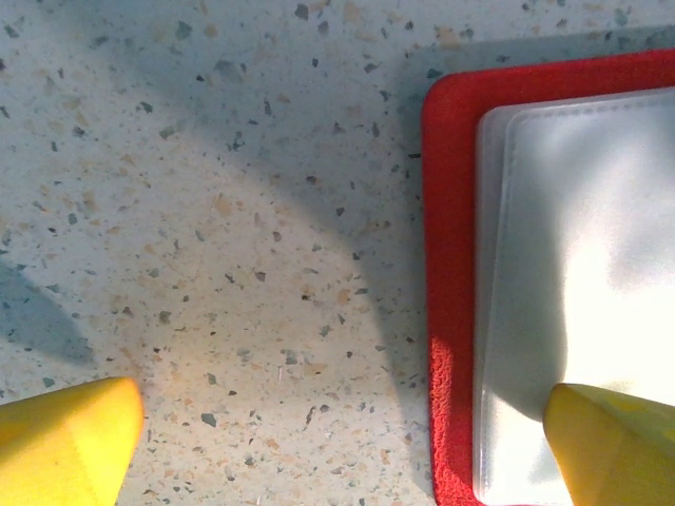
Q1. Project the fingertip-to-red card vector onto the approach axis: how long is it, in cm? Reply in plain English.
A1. In the gripper's forward direction, the gap from the tips to the red card measures 1.1 cm.

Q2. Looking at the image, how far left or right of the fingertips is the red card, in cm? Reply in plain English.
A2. The left-right offset of the red card with respect to the end effector is 2.0 cm to the right.

